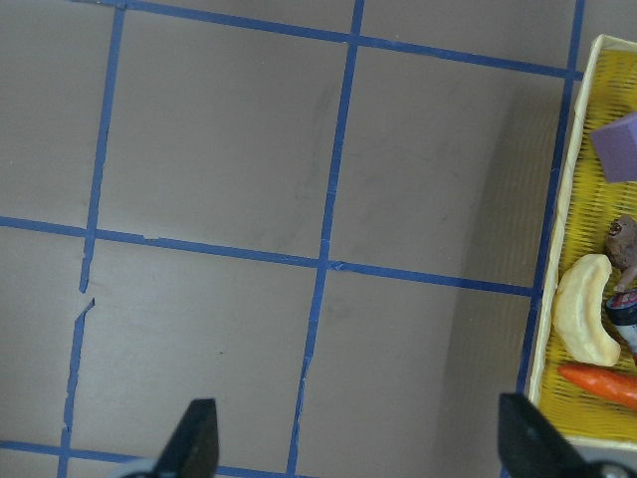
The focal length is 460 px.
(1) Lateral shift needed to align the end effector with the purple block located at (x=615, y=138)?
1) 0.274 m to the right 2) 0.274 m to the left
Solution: 1
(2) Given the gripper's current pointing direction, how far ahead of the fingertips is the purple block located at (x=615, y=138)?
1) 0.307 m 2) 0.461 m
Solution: 1
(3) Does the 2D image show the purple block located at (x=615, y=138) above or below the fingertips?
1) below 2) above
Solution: 2
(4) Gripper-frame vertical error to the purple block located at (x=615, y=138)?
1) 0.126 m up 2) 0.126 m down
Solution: 1
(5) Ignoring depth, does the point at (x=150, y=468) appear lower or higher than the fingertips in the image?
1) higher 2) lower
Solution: 2
